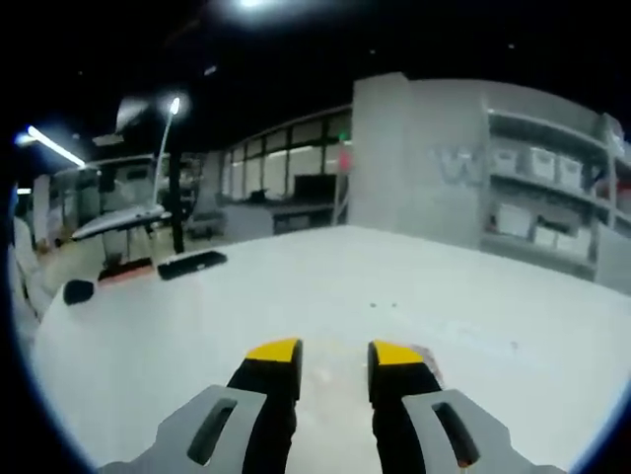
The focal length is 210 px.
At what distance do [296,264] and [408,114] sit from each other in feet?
8.250

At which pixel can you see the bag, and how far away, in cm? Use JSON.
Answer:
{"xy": [433, 363], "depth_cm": 17.5}

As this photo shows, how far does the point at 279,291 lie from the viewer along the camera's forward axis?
342mm

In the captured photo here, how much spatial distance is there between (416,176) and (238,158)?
4344 mm

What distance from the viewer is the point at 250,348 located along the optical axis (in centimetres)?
20.1

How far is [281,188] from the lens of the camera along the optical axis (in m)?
4.186

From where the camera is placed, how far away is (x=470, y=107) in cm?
161.5

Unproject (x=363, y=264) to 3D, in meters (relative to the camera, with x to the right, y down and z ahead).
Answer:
(0.083, 0.045, 0.499)

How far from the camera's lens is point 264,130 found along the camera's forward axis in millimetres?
4140

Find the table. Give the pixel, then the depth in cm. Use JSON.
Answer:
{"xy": [296, 286], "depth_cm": 36.3}

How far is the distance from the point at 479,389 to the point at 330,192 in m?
3.041

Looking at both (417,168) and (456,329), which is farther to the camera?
(417,168)

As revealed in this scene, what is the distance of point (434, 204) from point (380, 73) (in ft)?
6.324

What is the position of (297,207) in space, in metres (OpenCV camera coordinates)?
(-0.347, -0.411, 2.239)

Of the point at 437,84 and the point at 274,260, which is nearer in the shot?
the point at 274,260

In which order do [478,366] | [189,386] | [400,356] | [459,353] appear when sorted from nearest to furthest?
[400,356]
[189,386]
[478,366]
[459,353]

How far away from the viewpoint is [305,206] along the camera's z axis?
2324 millimetres

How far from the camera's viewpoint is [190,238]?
2676 mm

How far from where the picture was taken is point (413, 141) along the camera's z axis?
212.5cm
